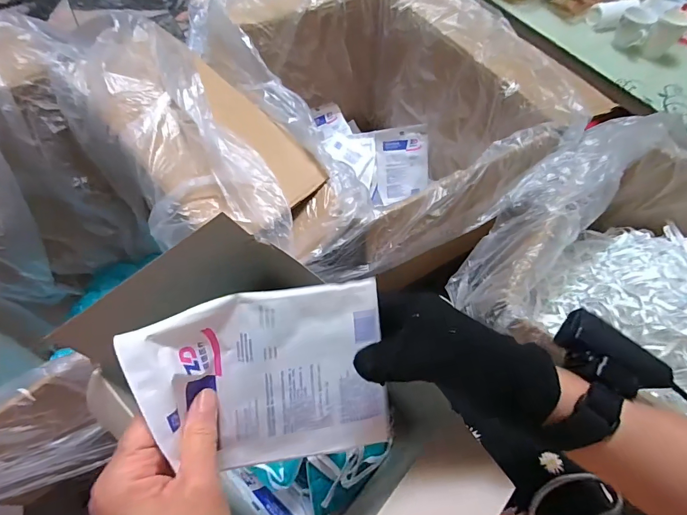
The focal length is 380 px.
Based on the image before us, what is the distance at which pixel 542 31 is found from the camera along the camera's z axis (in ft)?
3.407

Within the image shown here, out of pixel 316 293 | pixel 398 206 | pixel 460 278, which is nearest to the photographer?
pixel 316 293

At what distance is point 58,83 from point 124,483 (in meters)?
0.734

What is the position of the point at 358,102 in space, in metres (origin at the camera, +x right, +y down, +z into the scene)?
(0.043, -0.428, 1.043)

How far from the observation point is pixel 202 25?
2.416ft

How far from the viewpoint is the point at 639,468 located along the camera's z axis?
26.0 centimetres

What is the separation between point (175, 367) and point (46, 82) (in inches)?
28.69

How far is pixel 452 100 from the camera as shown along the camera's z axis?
2.522ft

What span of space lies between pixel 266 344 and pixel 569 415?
0.695 feet

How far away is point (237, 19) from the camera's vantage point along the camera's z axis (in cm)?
73.7

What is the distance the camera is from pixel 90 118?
653mm

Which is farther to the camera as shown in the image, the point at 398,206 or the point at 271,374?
the point at 398,206

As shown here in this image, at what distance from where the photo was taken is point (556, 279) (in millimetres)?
649

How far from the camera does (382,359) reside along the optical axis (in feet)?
0.824

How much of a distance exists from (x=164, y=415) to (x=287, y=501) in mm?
286

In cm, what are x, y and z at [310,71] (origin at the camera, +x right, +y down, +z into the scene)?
(-8.0, -44.4, 90.0)

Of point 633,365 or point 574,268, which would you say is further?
point 574,268

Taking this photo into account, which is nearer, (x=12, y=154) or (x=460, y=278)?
(x=460, y=278)

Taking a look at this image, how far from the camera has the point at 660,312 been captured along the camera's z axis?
501 mm

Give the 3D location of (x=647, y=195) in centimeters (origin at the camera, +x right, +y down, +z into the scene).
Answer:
(52.4, -10.7, 64.8)

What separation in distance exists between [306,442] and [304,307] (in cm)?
10.3

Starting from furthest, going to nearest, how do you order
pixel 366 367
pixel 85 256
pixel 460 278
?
pixel 85 256
pixel 460 278
pixel 366 367

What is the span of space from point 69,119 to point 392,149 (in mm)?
664
